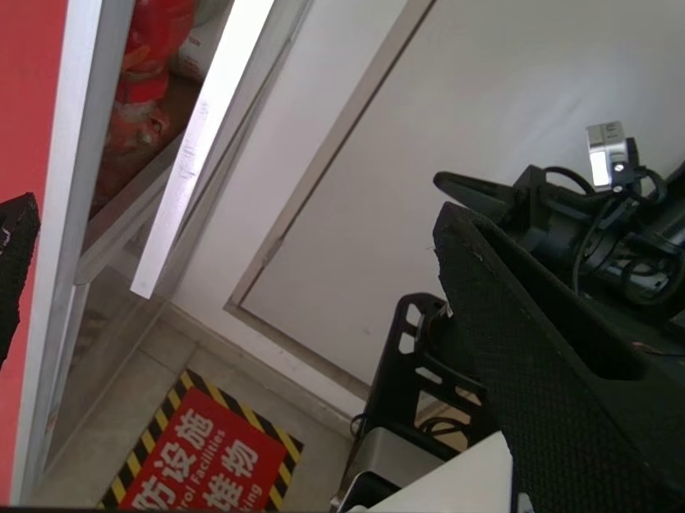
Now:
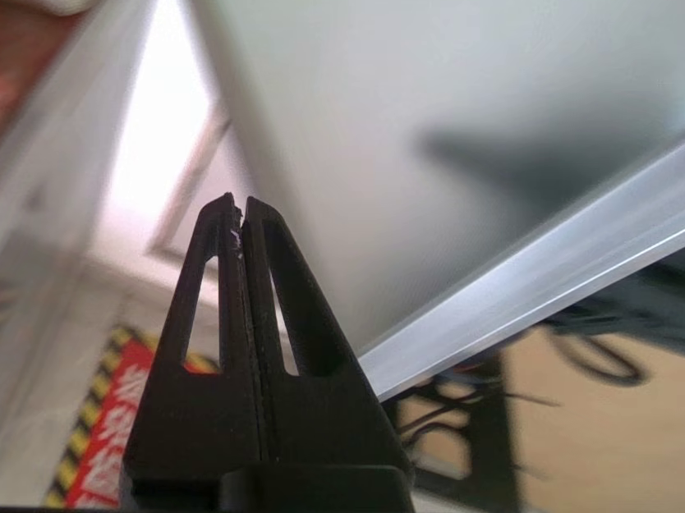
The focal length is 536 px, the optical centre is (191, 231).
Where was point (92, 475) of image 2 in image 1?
[142, 496]
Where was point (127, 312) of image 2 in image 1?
[196, 360]
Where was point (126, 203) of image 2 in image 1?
[215, 257]
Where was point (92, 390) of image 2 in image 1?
[154, 422]
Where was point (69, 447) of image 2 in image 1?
[125, 467]
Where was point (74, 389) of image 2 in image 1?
[139, 417]
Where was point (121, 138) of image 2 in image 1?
[223, 198]
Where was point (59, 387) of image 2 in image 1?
[126, 412]
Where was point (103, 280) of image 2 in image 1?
[181, 327]
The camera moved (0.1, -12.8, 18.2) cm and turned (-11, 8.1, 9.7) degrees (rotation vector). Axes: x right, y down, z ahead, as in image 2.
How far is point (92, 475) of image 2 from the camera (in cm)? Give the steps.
Match in image 1: (142, 496)
Lens distortion: small
Corrected for the turn = (142, 496) rotated by (11, -8.1, -9.7) degrees = (106, 392)
Shift in y = 392 - 475 = -83 px
Pixels from centre = 392 - 231 = 161 px
Depth = (focal length * move down - pixels from centre * move ahead) / shift = (536 * (-12.8) - 161 * 18.2) / (-83) = (-6860.8 - 2930.2) / (-83) = -9791 / (-83) = 118.0 cm
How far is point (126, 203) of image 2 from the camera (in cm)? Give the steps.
Match in image 1: (215, 257)
Lens distortion: small
Corrected for the turn = (215, 257) rotated by (11, -8.1, -9.7) degrees = (134, 156)
Shift in y = 156 - 203 = -47 px
Pixels from centre = 156 - 231 = -75 px
Depth = (focal length * move down - pixels from centre * move ahead) / shift = (536 * (-12.8) - (-75) * 18.2) / (-47) = (-6860.8 - (-1365)) / (-47) = -5495.8 / (-47) = 116.9 cm
